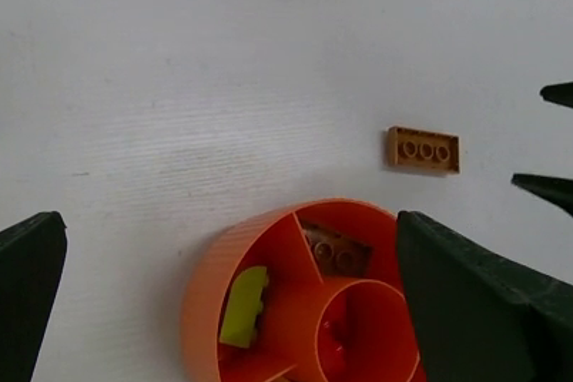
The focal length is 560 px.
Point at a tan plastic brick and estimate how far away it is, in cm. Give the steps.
Pixel: (409, 147)
Edges: (421, 167), (426, 131)
Size in pixels = sqrt((426 - 421)**2 + (167 - 131)**2) = 36 px
Actual size ~ 2.9 cm
Distance = focal length * actual size / size in pixels = 560 * 2.9 / 36 = 45.1 cm
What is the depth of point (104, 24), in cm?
37.4
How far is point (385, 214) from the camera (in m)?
0.321
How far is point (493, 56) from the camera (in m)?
0.506
